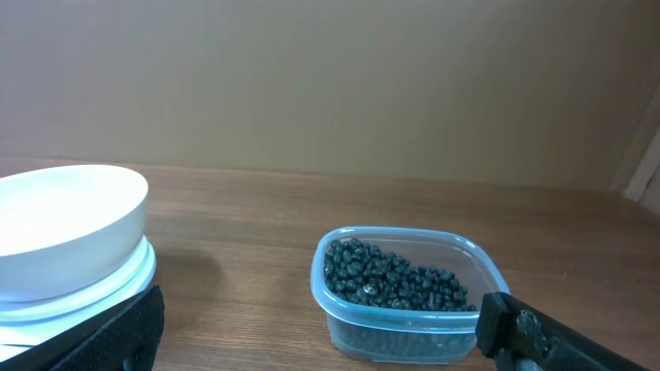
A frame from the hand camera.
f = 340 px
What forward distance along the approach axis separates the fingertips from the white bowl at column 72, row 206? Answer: 0.250 meters
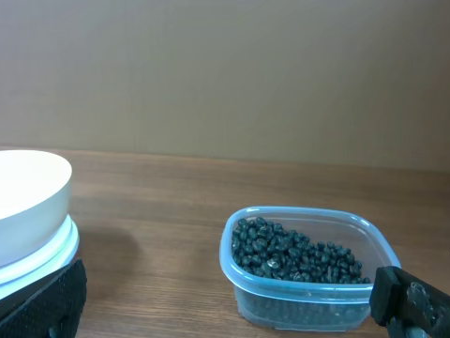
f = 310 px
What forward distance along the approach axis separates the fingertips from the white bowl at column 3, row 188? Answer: 0.251 meters
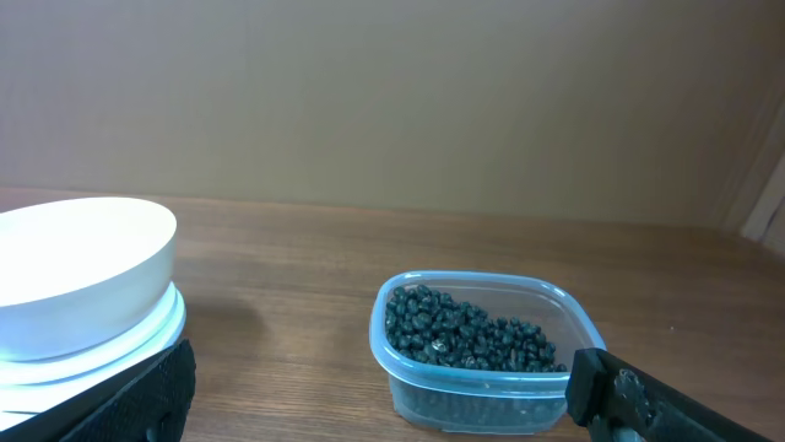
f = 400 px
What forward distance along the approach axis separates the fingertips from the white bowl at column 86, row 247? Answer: 0.250 meters
